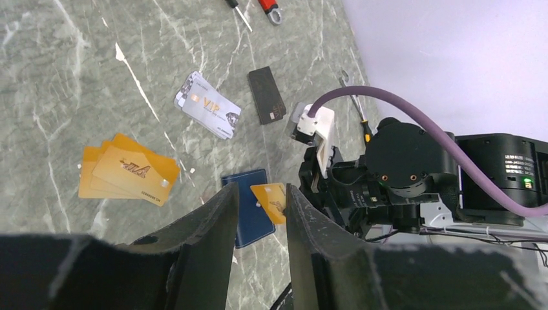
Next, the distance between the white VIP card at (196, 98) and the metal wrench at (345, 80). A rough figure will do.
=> about 42cm
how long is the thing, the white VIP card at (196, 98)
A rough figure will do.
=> about 10cm
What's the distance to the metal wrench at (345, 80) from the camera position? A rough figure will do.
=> about 68cm
